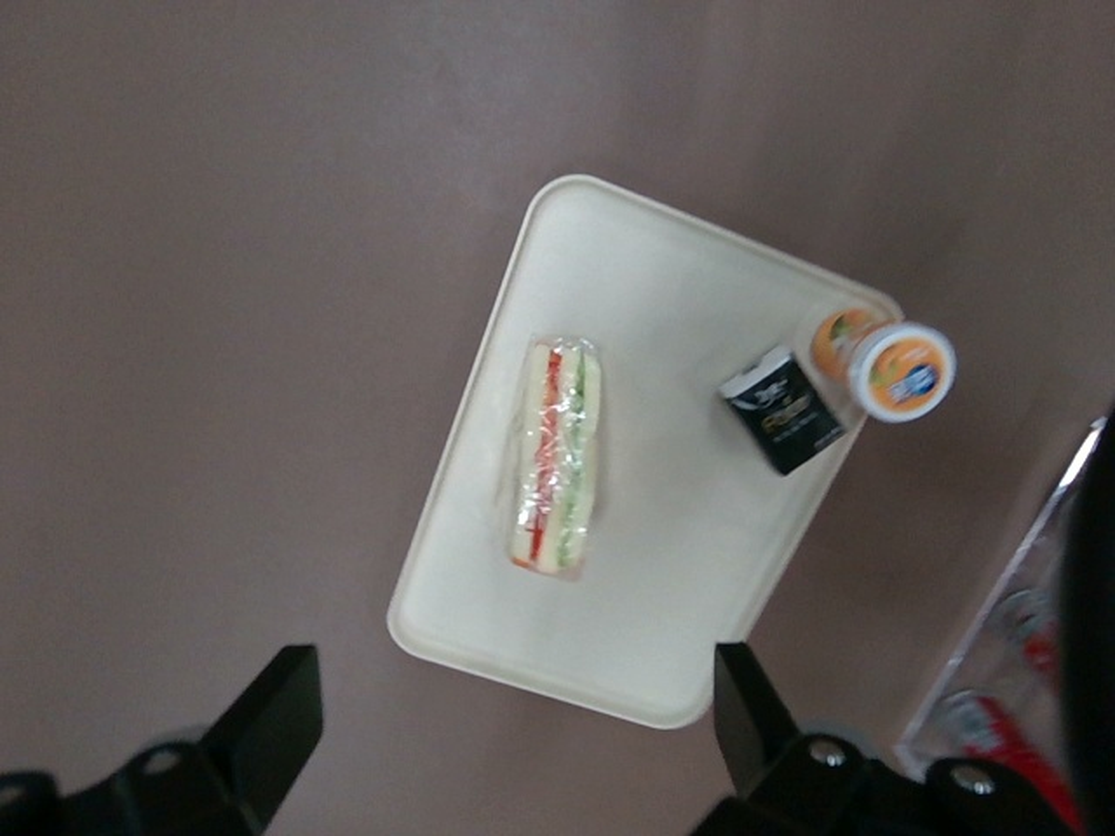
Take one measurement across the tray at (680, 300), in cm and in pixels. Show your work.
Real span: about 26.7 cm
Edge pixels: (462, 402), (808, 523)
Span in the image = sqrt((808 - 462)^2 + (523 - 402)^2) = 367 px
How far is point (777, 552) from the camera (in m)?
0.503
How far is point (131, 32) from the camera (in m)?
0.394
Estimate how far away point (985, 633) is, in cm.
52.1
